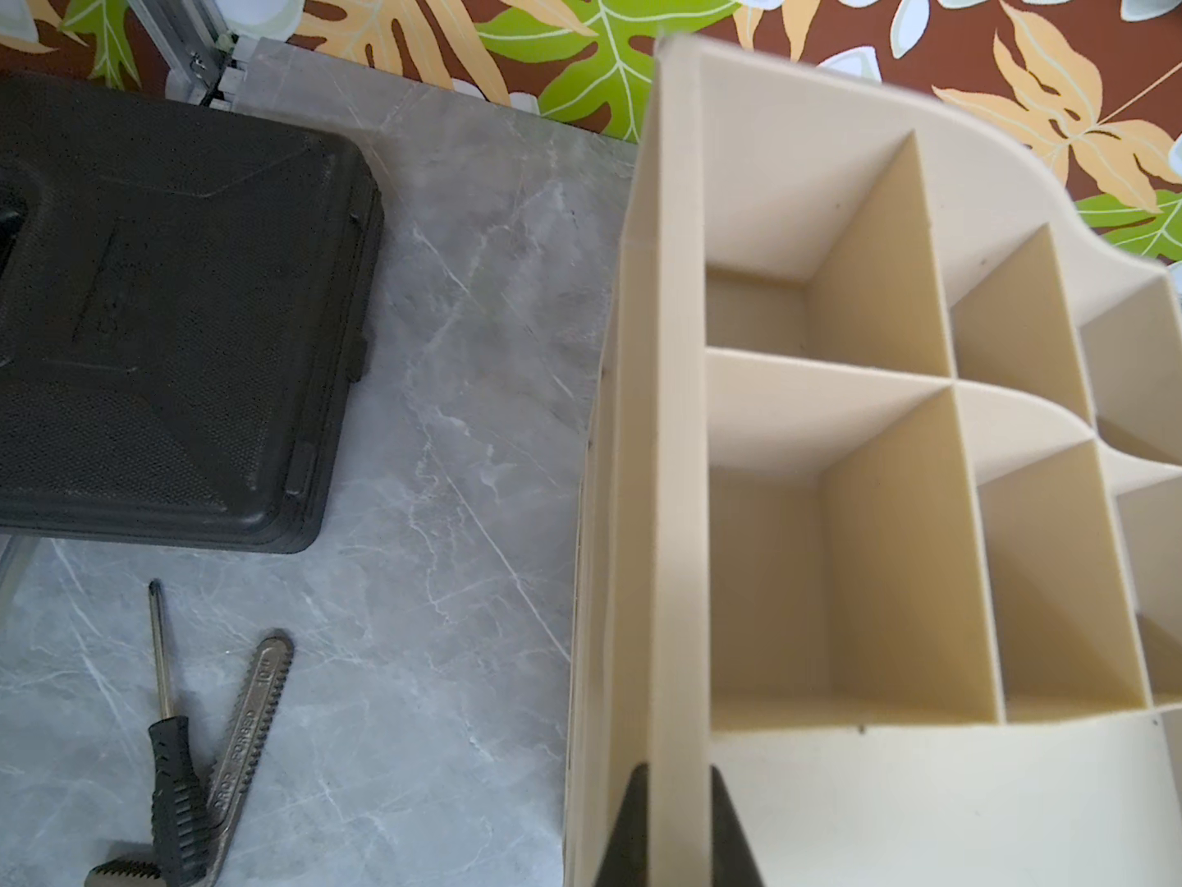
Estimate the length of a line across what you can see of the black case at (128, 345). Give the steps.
Physical size ≈ 23.3 cm
Endpoints: (107, 540), (155, 98)
Apparent size = √((155 - 107)² + (540 - 98)²) = 445 px
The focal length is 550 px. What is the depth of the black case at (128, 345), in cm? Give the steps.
Distance from the camera = focal length · physical size / apparent size = 550 · 23.3 / 445 = 28.8 cm
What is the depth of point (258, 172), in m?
0.31
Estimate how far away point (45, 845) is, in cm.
26.6
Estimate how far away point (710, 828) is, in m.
0.07
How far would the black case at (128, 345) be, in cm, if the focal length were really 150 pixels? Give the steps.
Distance from the camera = focal length · physical size / apparent size = 150 · 23.3 / 445 = 7.9 cm
